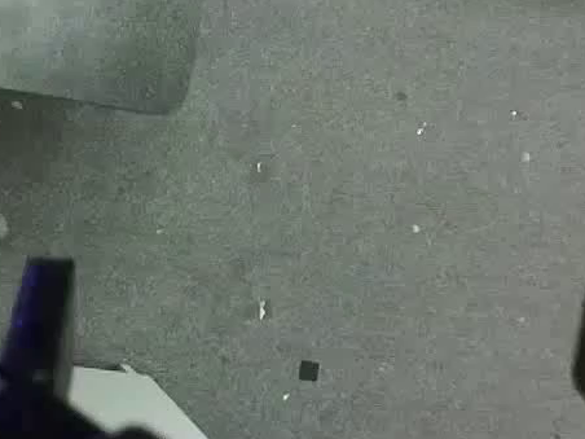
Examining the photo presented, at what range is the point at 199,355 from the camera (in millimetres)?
1487

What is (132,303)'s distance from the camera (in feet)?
4.703

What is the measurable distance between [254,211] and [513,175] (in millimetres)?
464

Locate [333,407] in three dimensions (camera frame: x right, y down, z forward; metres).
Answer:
(0.062, 0.308, 1.589)

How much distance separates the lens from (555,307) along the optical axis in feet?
5.717

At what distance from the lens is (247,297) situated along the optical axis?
151.1cm

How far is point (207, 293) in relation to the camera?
1.482m

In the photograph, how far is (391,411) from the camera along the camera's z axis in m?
1.635

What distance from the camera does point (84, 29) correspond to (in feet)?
1.735

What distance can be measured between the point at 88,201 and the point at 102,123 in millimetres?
118

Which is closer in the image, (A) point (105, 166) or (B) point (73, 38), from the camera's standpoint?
(B) point (73, 38)

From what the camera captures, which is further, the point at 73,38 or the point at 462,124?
the point at 462,124

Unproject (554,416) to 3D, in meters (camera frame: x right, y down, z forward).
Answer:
(0.448, 0.345, 1.767)

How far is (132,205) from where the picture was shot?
1419mm

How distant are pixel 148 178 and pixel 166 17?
35.09 inches

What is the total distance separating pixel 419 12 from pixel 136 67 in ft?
3.617

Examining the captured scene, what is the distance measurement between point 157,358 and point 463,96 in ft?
2.165

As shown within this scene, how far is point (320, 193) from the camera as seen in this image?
154.2 centimetres

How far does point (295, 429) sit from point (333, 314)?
7.76 inches

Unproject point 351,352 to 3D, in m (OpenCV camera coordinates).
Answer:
(0.091, 0.218, 1.593)
